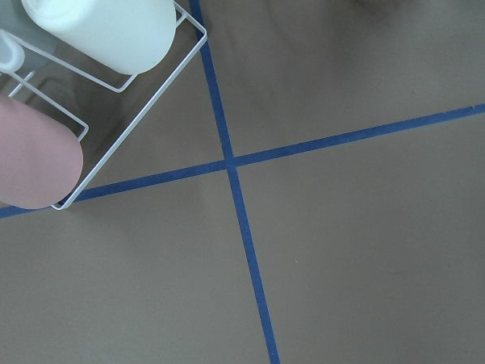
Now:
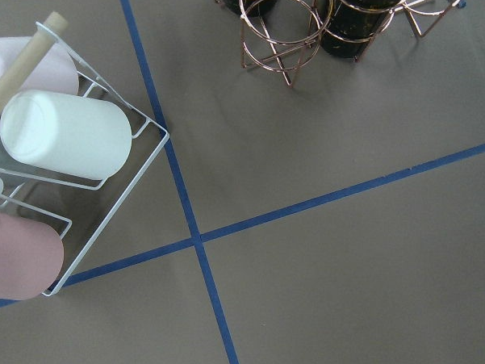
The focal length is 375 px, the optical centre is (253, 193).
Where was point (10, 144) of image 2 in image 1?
[33, 4]
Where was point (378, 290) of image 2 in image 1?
[421, 235]
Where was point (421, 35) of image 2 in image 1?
out of view
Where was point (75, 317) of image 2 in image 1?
[87, 236]
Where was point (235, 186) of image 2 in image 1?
[278, 106]
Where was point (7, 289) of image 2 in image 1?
[19, 192]
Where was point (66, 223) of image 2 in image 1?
[82, 128]
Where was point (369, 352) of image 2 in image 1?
[402, 298]
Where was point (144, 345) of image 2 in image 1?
[164, 273]
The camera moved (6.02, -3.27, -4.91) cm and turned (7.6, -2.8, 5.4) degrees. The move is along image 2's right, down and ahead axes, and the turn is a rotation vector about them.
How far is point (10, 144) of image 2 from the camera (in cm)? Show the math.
Match in image 1: (33, 4)
Lens distortion: small
With the camera's turn undone = (33, 4) rotated by (-7.6, 2.8, -5.4) degrees = (54, 85)
Parallax in y = 85 - 144 = -59 px
Pixels from centre = 85 - 193 = -108 px
Depth = (focal length * move down - pixels from centre * move ahead) / parallax = (375 * (-3.27) - (-108) * (-4.91)) / (-59) = (-1226.25 - 530.28) / (-59) = -1756.53 / (-59) = 29.8 cm
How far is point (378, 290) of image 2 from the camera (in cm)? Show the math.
Match in image 1: (421, 235)
Lens distortion: small
With the camera's turn undone = (421, 235) rotated by (-7.6, 2.8, -5.4) degrees = (453, 270)
Parallax in x = 453 - 378 = 75 px
Pixels from centre = 453 - 253 = 200 px
Depth = (focal length * move right - pixels from centre * move ahead) / parallax = (375 * 6.02 - 200 * (-4.91)) / 75 = (2257.5 - (-982)) / 75 = 3239.5 / 75 = 43.2 cm
